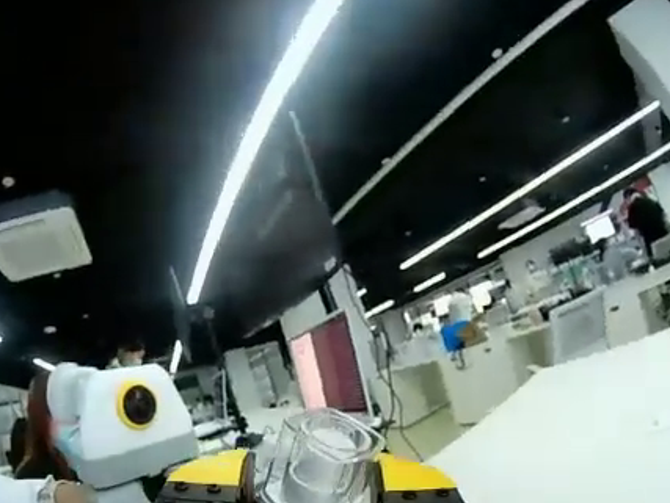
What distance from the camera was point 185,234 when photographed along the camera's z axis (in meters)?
3.000

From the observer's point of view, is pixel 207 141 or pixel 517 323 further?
pixel 517 323

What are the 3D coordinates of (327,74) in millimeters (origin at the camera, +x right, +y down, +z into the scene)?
(-36, -1250, 2091)

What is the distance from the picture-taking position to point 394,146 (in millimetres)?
3033

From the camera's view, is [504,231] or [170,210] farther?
[504,231]

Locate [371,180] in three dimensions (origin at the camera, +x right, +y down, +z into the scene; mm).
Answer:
(373, -731, 3359)

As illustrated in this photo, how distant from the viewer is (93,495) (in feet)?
0.319

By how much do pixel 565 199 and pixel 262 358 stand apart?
5.443 meters

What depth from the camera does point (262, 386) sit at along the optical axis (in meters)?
4.553

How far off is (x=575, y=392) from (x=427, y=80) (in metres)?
2.453

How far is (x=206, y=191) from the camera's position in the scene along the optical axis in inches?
103.17

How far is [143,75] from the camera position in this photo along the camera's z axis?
1499 millimetres

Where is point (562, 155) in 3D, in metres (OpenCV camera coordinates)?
(3.227, -1.494, 3.801)

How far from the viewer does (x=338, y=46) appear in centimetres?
189.7

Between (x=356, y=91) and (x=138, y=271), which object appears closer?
(x=356, y=91)

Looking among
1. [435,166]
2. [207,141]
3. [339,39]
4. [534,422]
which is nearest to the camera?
[534,422]

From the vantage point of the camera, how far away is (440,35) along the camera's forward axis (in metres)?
1.952

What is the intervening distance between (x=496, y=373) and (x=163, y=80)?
315.1 cm

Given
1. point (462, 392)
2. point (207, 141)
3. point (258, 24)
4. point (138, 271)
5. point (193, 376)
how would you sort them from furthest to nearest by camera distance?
point (193, 376) > point (138, 271) > point (462, 392) > point (207, 141) > point (258, 24)

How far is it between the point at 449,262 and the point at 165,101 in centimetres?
458.5

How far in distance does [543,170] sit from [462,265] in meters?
2.047

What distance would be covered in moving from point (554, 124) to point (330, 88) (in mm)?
2895

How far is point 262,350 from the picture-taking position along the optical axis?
4.750m
